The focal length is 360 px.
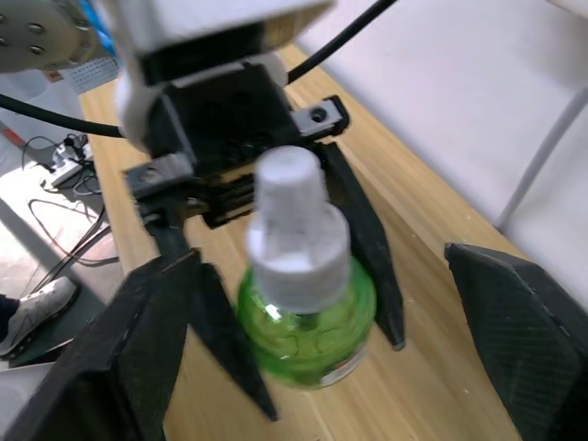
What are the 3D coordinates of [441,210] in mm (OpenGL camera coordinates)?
(138, 8, -332)

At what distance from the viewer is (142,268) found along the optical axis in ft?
0.266

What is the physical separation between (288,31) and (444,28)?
255 millimetres

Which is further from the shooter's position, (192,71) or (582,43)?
(582,43)

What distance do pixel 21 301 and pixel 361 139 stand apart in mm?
1111

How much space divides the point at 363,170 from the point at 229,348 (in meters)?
0.300

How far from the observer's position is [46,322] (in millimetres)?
1043

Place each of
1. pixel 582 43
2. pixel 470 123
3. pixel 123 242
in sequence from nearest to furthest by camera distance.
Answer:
pixel 582 43, pixel 470 123, pixel 123 242

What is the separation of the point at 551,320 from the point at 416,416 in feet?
0.714

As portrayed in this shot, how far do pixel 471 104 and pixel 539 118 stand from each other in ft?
0.201

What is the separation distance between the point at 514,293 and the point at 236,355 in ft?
0.234

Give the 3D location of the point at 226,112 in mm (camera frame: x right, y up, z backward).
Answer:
(-21, 34, -113)

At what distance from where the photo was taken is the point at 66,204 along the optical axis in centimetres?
130.7

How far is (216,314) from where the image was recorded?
10.2cm

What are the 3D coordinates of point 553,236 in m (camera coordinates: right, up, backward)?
(0.202, -0.014, -0.274)

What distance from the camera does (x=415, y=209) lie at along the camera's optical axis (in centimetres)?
33.7

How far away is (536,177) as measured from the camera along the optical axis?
266 millimetres

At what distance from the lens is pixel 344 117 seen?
5.22 inches

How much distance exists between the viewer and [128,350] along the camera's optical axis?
6.1cm

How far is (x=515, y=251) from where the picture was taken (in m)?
0.298

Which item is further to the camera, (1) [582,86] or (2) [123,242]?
(2) [123,242]

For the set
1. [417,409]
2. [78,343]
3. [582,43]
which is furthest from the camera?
[417,409]

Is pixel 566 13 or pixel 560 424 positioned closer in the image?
pixel 560 424
